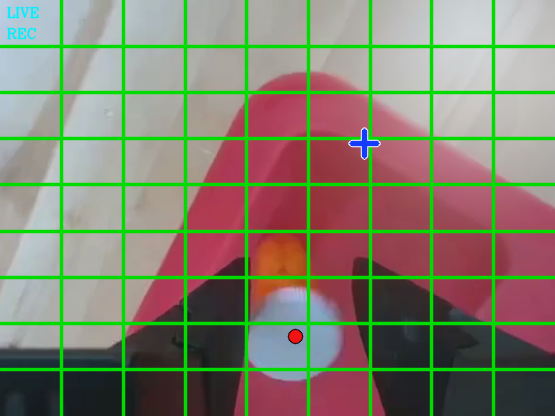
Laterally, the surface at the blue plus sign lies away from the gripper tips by 2.6 cm right.
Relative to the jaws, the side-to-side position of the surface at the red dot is 0.5 cm left.
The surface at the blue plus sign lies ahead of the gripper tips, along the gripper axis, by 5.5 cm.
